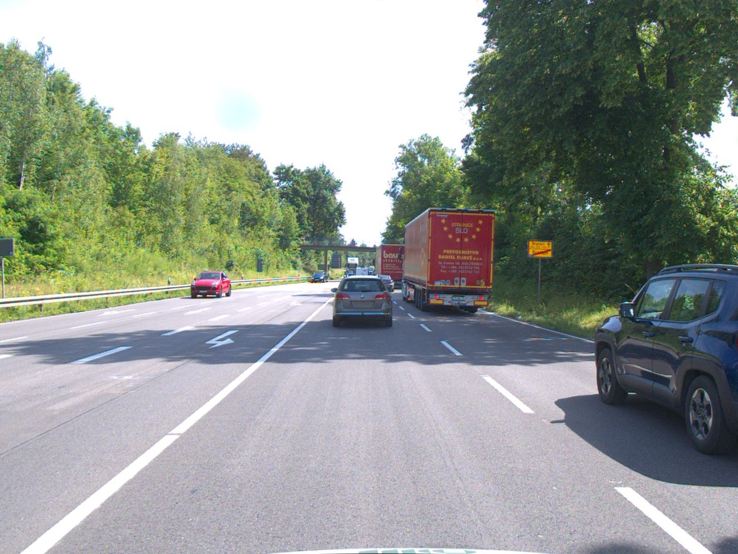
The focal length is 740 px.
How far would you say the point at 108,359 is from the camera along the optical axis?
46.3 feet

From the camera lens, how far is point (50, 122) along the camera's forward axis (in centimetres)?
4788

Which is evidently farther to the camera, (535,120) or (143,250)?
(143,250)

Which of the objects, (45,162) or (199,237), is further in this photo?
(199,237)

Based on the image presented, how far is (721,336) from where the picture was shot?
6.60 m

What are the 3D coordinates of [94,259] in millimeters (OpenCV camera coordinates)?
(-18510, -1126, 50386)

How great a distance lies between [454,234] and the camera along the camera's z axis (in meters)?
28.3

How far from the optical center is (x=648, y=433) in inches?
292

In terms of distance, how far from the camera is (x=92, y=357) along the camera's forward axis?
14.4 metres

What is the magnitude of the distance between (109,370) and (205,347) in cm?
368

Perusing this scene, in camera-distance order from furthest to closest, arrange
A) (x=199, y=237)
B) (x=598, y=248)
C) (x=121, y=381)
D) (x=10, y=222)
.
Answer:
(x=199, y=237)
(x=10, y=222)
(x=598, y=248)
(x=121, y=381)

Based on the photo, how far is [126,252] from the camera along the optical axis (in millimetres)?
58246

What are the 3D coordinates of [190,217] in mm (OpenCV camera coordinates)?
(-18791, -5949, 78455)

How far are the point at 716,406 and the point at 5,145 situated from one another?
1740 inches

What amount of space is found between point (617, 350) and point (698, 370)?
82.9 inches

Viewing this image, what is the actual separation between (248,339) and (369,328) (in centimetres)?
425

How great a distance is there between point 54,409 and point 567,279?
103 feet

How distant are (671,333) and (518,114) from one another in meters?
17.5

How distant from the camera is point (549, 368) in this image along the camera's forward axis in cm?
1248

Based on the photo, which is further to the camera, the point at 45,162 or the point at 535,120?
the point at 45,162

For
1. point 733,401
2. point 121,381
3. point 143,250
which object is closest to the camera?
point 733,401

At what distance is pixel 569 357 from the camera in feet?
47.3

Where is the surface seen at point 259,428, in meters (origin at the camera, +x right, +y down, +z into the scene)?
(-1.11, 1.46, 7.57)
